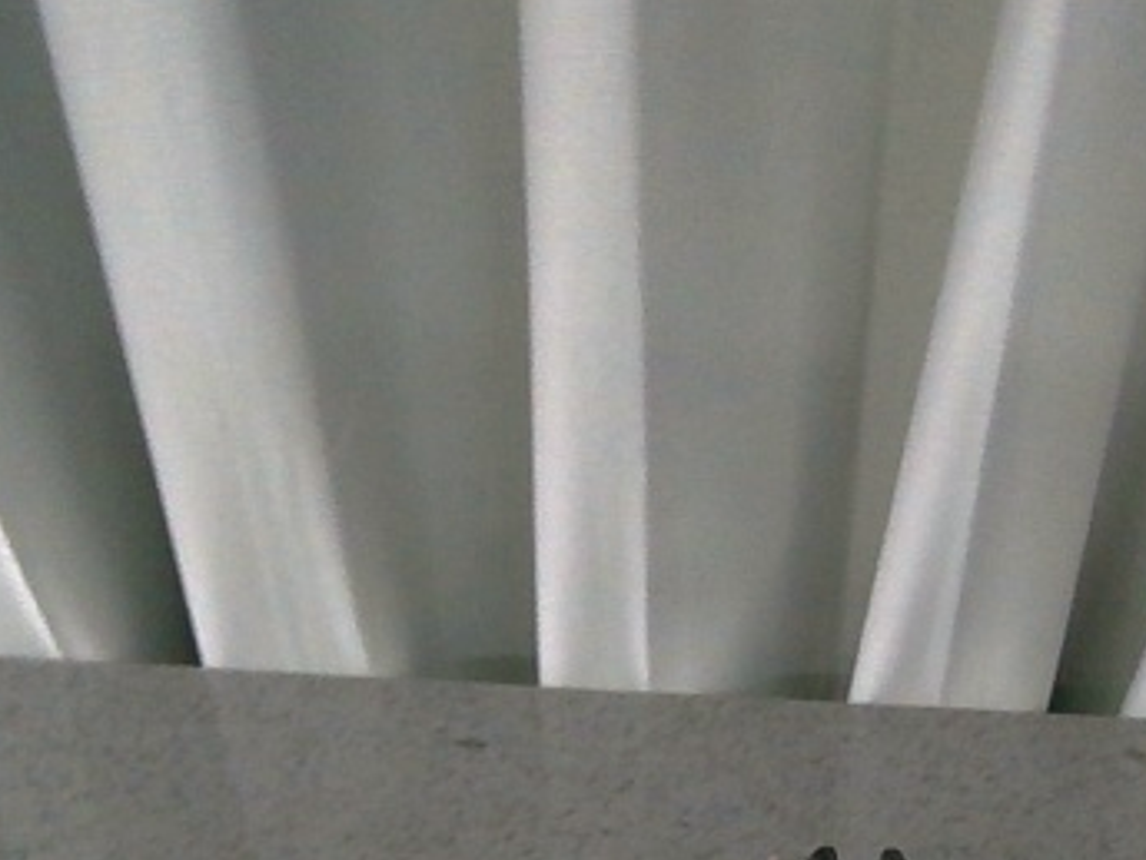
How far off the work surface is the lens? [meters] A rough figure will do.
0.34 meters
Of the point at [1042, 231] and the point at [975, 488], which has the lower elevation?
the point at [975, 488]
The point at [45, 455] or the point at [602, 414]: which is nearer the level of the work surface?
the point at [45, 455]
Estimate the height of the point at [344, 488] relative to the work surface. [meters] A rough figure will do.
0.10 meters
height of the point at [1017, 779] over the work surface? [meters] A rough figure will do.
0.00 meters
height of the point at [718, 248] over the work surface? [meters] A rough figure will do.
0.20 meters
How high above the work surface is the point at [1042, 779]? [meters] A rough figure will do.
0.00 meters
